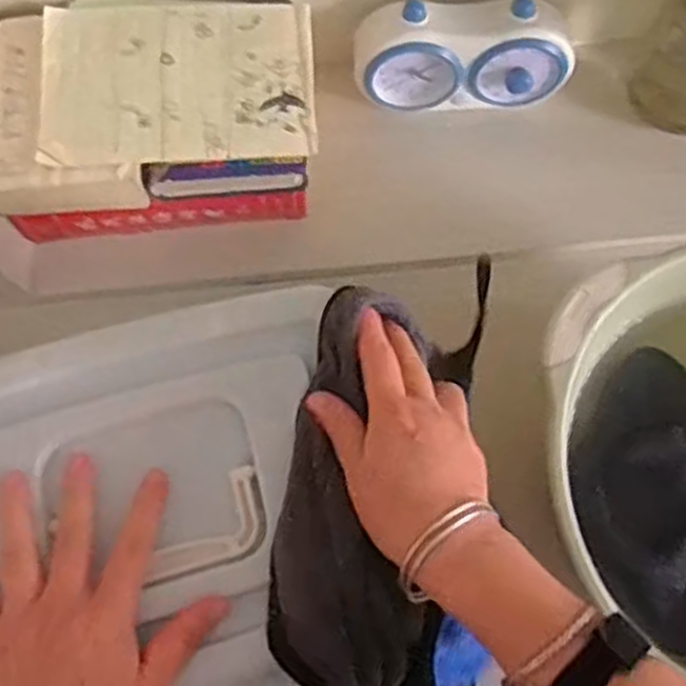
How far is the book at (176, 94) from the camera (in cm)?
60.0
